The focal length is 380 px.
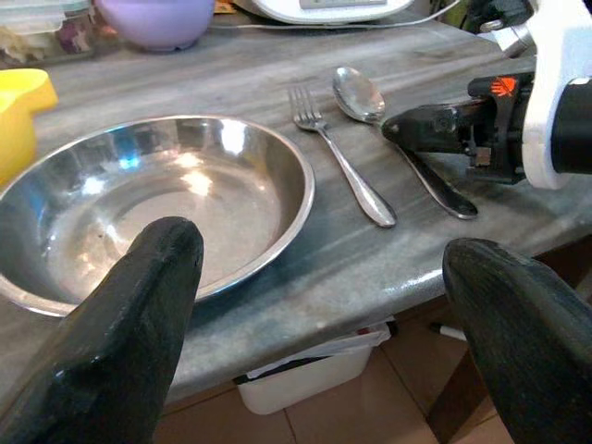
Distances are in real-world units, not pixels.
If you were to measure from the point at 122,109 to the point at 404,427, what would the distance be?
0.806 meters

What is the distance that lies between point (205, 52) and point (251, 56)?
5.8cm

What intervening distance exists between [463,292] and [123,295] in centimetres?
7.6

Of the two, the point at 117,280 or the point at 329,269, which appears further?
the point at 329,269

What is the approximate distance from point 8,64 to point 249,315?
421 mm

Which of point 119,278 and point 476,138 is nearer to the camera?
point 119,278

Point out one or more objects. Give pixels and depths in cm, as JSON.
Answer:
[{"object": "plate", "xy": [158, 204], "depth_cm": 22.8}]

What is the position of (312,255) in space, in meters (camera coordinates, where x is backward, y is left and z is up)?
(-0.201, -0.006, -0.019)

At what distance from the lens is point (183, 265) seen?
8.6cm

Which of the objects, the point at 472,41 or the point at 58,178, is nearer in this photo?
the point at 58,178

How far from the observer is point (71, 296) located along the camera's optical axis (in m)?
0.168

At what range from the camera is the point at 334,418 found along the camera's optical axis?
2.649 ft

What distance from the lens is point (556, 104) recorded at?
17.1 cm

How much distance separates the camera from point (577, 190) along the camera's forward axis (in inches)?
9.54

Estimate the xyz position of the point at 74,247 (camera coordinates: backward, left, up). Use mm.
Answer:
(-196, 120, -14)

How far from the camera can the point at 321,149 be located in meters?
0.279

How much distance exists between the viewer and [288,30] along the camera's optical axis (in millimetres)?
509

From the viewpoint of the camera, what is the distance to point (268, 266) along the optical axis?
0.194 metres
